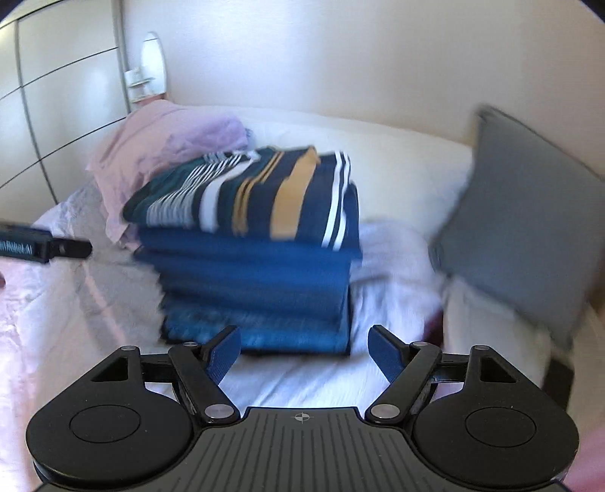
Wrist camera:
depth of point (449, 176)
around 0.502 m
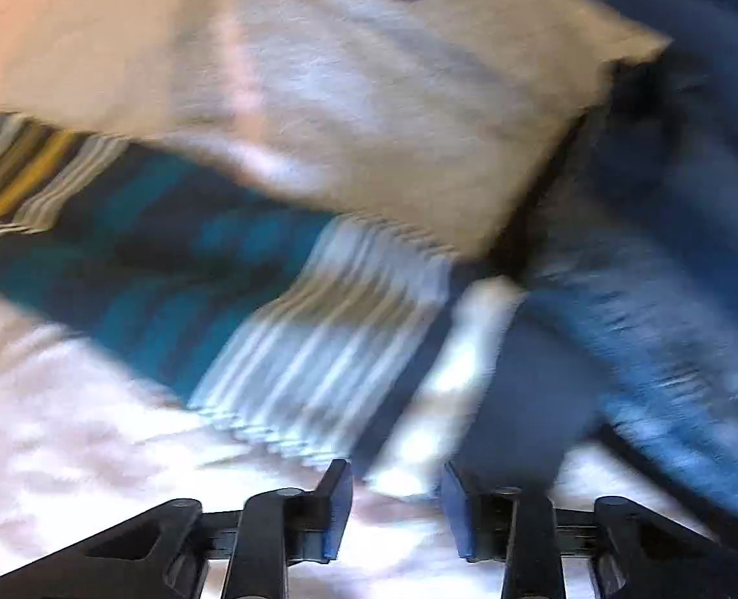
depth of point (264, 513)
around 0.083 m
